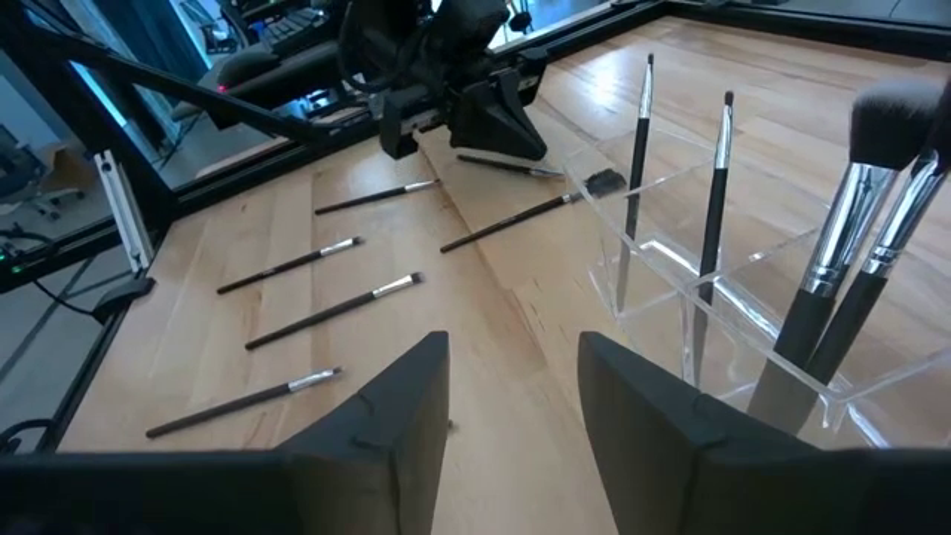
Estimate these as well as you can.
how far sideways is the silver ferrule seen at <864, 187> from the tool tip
My estimate is 12cm to the right.
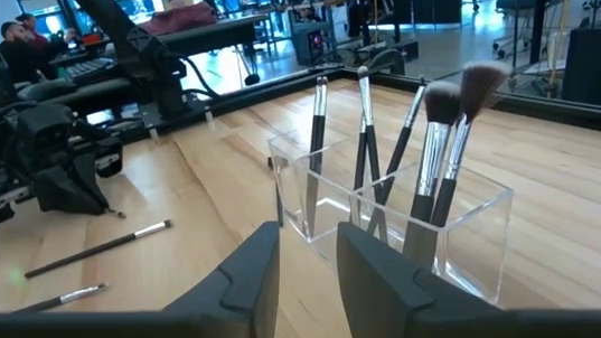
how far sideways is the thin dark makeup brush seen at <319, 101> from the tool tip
My estimate is 3cm to the right.
